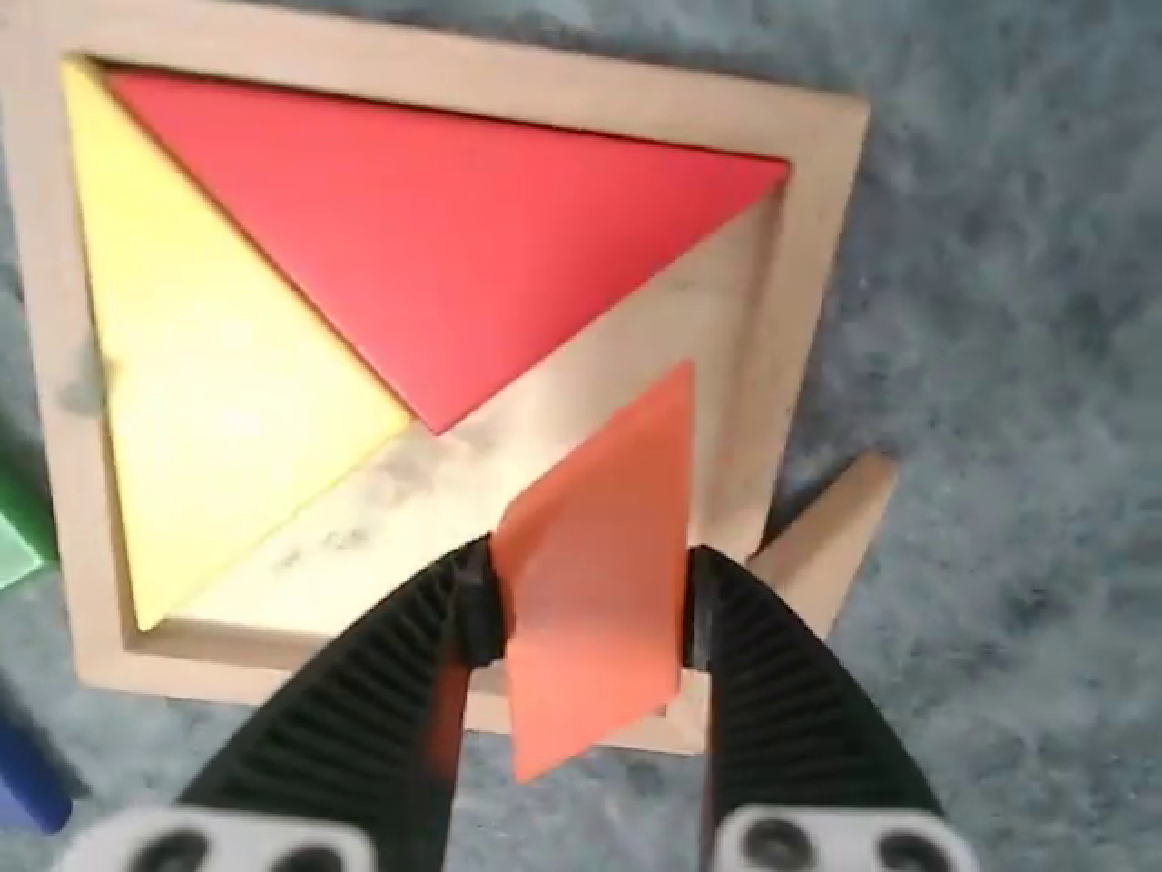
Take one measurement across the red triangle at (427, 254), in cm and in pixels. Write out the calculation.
Real span ≈ 4.3 cm
Opposite edges: (406, 403), (448, 115)
Span in pixels = √((448 - 406)² + (403 - 115)²) = 291 px
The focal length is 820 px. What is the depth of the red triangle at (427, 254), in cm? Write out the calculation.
Depth = focal length · real span / span in pixels = 820 · 4.3 / 291 = 12.1 cm
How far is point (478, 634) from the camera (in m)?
0.11
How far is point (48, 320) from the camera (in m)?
0.13
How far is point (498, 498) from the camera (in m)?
0.15
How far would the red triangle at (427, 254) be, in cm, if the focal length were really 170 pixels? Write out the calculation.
Depth = focal length · real span / span in pixels = 170 · 4.3 / 291 = 2.5 cm
